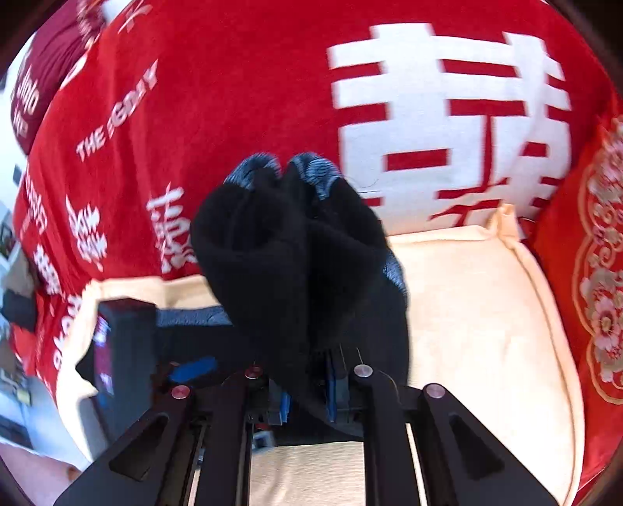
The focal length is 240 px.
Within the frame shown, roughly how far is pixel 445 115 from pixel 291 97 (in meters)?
0.154

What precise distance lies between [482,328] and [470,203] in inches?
5.65

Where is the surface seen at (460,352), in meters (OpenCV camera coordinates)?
(0.152, 0.086, 0.189)

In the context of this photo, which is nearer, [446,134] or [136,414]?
[136,414]

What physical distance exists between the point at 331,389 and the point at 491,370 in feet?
0.668

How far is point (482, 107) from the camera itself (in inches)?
6.11

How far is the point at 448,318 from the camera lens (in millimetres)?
216

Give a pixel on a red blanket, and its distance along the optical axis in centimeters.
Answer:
(233, 97), 20.0 centimeters

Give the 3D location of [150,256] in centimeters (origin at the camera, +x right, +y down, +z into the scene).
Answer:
(-29.4, -1.6, 38.5)

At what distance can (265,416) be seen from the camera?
7.1cm

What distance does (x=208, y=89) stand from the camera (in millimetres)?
197

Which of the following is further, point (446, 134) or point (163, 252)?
point (163, 252)

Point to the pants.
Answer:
(288, 253)

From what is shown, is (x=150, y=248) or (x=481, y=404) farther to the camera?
(x=150, y=248)

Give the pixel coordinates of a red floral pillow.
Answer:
[600,272]

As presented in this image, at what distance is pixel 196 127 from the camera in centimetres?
22.3

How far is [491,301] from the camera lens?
0.678ft

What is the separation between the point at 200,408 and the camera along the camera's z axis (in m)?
0.062

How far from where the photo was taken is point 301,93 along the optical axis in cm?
18.9

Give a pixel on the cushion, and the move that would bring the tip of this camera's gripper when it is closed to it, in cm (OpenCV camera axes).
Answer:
(467, 311), offset (17.2, 1.4, 8.2)

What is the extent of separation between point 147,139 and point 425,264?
0.405 m
